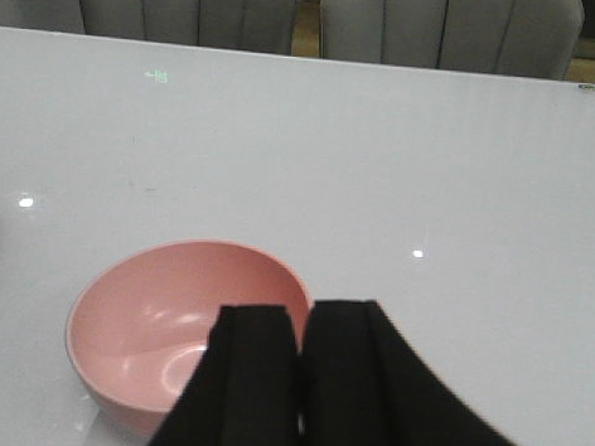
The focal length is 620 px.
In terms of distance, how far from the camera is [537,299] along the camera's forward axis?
456 millimetres

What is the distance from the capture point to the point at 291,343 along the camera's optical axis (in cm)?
10.2

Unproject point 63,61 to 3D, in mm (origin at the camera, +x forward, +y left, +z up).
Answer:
(853, 327, 227)

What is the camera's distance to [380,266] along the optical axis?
0.481m

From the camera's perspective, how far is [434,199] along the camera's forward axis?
1.851 ft

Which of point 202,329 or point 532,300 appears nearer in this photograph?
point 202,329

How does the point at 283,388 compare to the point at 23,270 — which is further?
the point at 23,270

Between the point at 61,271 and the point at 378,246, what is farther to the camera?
the point at 378,246

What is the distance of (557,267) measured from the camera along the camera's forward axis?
48.7 centimetres

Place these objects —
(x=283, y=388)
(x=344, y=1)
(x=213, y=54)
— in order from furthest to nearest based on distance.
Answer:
(x=344, y=1) → (x=213, y=54) → (x=283, y=388)

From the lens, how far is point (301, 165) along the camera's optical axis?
61.4 centimetres

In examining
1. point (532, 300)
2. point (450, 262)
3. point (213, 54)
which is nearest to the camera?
point (532, 300)

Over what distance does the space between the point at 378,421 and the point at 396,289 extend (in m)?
0.379

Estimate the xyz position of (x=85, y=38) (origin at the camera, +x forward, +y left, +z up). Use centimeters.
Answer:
(94.3, 32.9, 28.6)

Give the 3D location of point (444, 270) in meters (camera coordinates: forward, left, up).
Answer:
(0.481, -0.113, -0.036)

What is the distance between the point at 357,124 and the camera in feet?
2.292

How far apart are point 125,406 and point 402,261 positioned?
0.256 m

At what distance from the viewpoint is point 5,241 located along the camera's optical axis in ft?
1.633

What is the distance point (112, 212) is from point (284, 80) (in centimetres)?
35.6

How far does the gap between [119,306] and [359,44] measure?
95.1 cm

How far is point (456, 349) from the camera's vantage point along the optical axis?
41.2 cm

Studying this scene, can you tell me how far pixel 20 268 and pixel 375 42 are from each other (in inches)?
36.85

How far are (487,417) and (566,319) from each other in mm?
113
